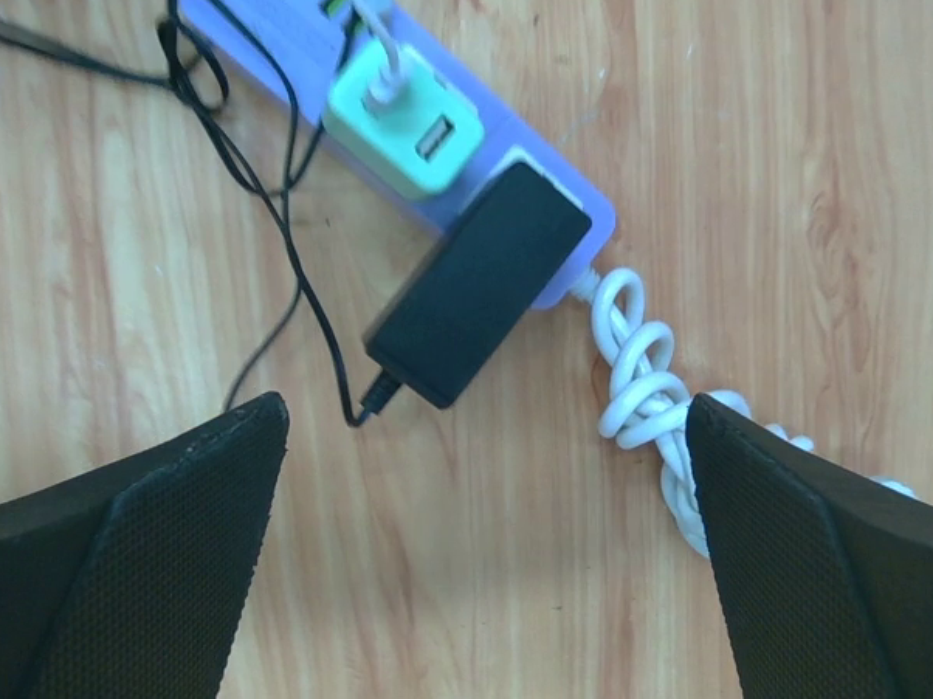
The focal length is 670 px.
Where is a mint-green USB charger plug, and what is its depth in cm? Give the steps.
Position in the image: (413, 140)
Endpoints: (344, 70), (461, 172)
Apparent size = sqrt((461 - 344)^2 + (172 - 70)^2) = 155 px
Physical size ≈ 4.0 cm
Distance = focal length * physical size / apparent size = 670 * 4.0 / 155 = 17.3 cm
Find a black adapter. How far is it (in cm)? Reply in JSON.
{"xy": [445, 323], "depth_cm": 18.6}
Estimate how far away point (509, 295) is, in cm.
18.9
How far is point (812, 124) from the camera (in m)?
0.292
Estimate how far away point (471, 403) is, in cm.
26.6
